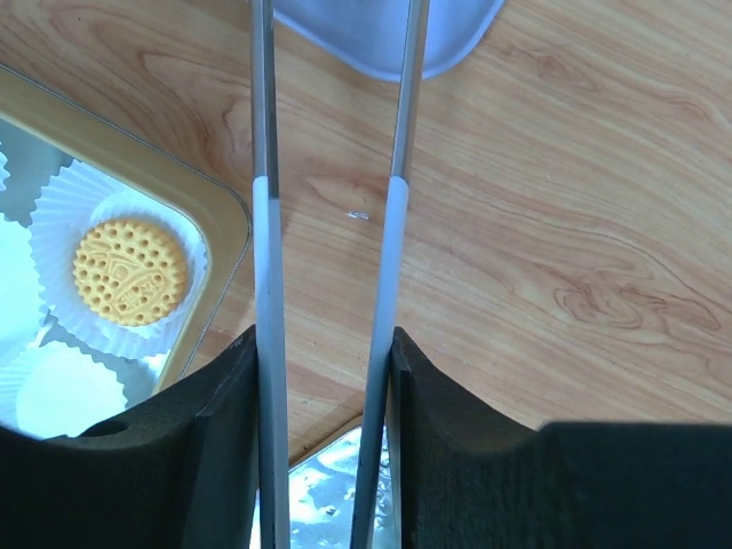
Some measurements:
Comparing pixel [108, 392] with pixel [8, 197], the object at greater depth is pixel [108, 392].
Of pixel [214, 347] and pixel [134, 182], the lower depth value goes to pixel [134, 182].
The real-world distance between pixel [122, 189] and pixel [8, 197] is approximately 1.8 inches.
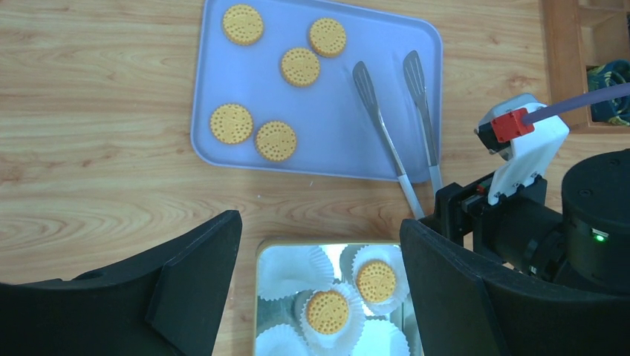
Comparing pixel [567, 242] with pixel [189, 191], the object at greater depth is pixel [189, 191].
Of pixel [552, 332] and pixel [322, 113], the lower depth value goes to pixel [552, 332].
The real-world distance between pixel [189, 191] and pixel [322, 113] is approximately 7.2 inches.
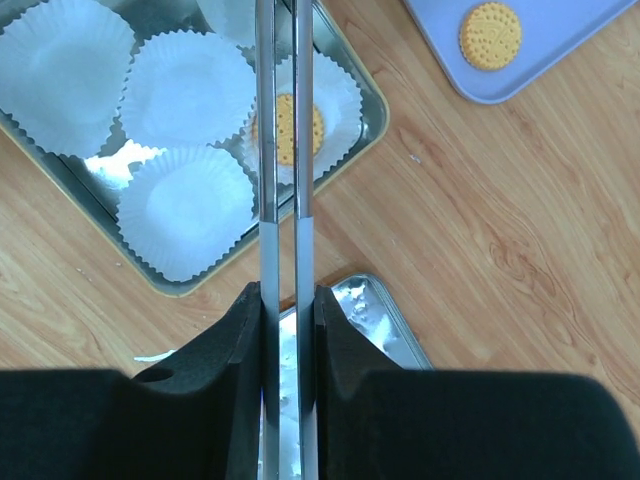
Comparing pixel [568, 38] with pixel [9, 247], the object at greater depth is pixel [568, 38].
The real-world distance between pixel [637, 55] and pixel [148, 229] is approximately 16.5 inches.
